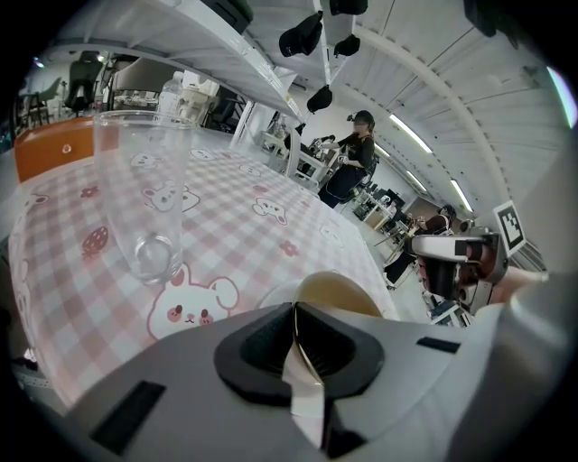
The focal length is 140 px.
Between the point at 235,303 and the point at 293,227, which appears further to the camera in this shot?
the point at 293,227

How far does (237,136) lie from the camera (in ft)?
3.989

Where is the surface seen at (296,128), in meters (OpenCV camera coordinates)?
(0.051, -0.912, 1.010)

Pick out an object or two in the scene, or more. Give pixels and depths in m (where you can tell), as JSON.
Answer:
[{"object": "empty clear glass", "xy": [143, 198]}, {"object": "bowl", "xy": [336, 290], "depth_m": 0.144}]

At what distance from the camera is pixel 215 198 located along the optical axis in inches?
9.01

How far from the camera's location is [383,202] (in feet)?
12.759

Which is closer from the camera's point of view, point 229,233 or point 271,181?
point 229,233

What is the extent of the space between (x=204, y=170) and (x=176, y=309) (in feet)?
1.020

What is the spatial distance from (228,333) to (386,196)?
5072mm

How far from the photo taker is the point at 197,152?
0.335 m

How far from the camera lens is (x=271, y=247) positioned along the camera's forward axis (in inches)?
8.28

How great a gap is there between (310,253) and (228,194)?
0.662 ft

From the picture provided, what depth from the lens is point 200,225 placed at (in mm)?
170

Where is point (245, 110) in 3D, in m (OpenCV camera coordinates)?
(-0.477, -1.289, 1.096)

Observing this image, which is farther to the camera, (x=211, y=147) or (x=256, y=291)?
(x=211, y=147)

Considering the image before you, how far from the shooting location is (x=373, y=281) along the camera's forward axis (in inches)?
11.29

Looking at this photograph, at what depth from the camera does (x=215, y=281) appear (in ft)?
0.424

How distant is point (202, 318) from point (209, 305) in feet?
0.048
